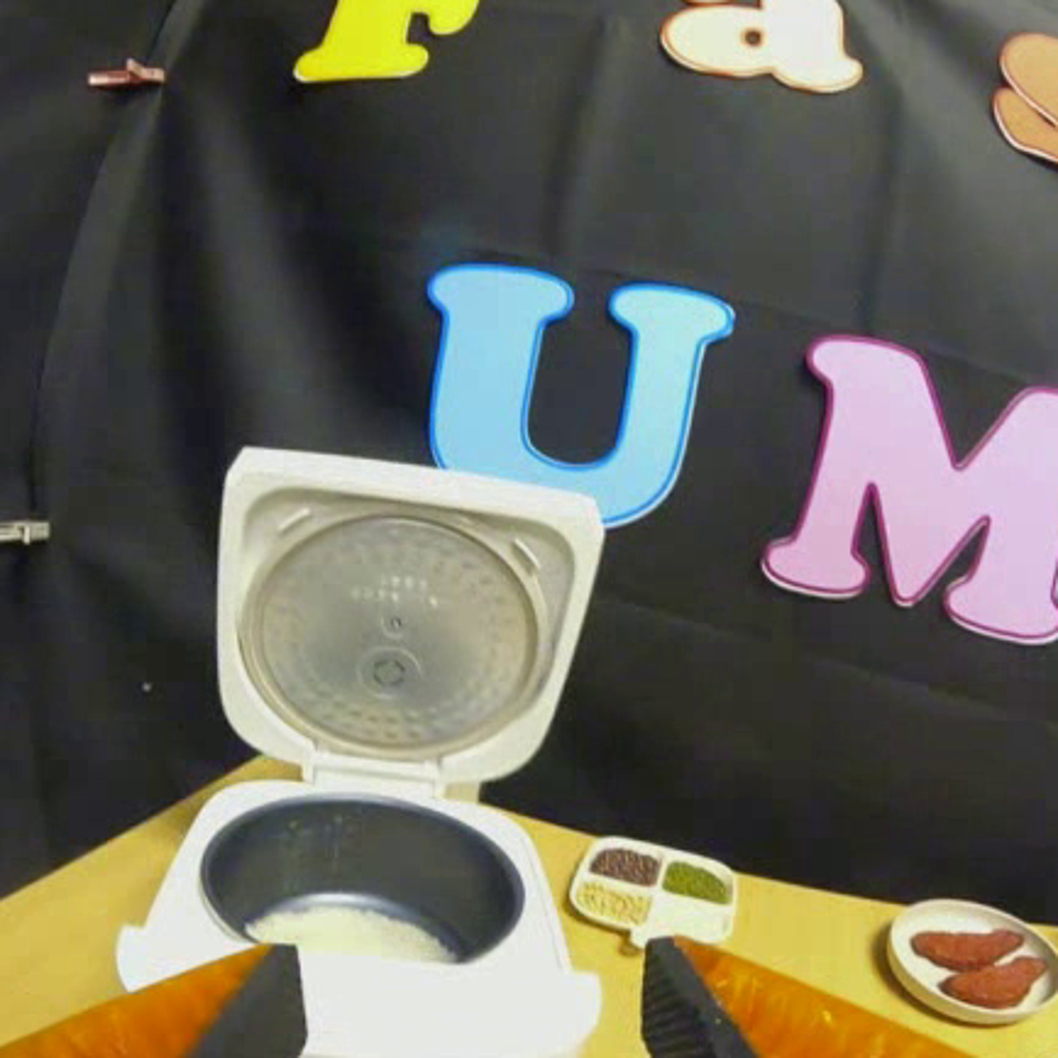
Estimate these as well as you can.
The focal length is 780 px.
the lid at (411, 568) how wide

approx. 9.5 inches

